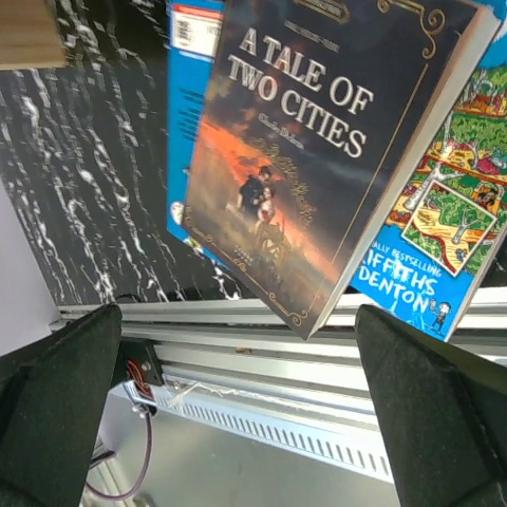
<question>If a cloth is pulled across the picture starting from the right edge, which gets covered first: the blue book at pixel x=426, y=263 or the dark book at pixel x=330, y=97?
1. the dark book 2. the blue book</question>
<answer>2</answer>
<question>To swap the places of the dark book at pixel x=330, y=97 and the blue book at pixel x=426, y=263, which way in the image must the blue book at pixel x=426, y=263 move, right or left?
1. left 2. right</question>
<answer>1</answer>
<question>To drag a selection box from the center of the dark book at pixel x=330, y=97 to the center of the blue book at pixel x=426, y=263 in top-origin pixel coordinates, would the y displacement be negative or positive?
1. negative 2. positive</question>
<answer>2</answer>
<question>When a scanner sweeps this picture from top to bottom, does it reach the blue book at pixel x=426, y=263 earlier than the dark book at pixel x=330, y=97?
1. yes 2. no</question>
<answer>2</answer>
